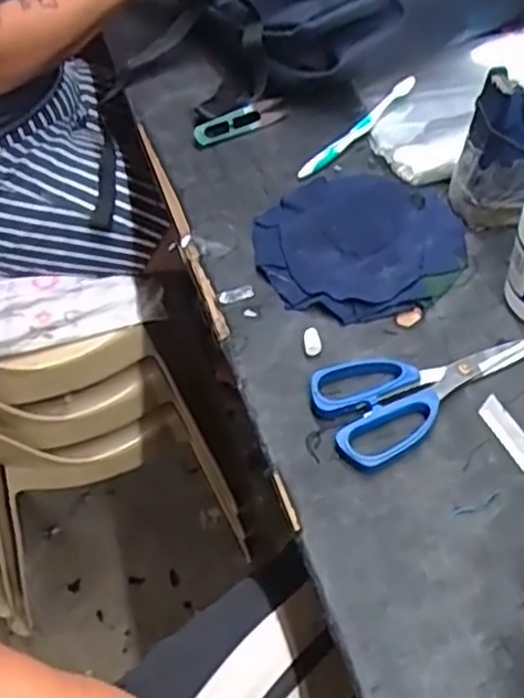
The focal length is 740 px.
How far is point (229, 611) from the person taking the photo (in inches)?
21.23

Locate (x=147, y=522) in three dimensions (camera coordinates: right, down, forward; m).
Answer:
(-0.212, 0.325, 1.411)

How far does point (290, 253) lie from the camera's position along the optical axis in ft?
2.01

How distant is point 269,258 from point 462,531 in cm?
27.3

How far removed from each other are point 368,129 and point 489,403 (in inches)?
13.38

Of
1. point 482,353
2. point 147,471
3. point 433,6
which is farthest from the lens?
point 147,471

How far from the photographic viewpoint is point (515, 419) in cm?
50.2

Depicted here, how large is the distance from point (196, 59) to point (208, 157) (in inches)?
6.95

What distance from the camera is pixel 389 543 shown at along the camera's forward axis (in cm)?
44.7

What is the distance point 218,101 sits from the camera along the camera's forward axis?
770mm

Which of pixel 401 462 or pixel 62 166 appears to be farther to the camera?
pixel 62 166

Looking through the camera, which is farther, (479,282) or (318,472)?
(479,282)

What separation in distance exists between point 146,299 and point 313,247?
1.052ft

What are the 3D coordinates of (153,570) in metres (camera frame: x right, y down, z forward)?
(-0.189, 0.388, 1.321)

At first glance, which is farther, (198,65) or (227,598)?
(198,65)

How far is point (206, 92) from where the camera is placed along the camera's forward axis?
31.41 inches

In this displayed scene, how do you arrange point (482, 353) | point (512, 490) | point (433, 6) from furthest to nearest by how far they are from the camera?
point (433, 6) > point (482, 353) > point (512, 490)

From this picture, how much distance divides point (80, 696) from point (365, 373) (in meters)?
0.28

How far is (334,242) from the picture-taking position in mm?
608

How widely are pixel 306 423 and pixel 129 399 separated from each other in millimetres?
465

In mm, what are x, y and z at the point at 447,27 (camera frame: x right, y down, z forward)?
(188, -328, 743)

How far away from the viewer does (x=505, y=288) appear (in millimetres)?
566

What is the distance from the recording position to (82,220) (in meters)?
0.84
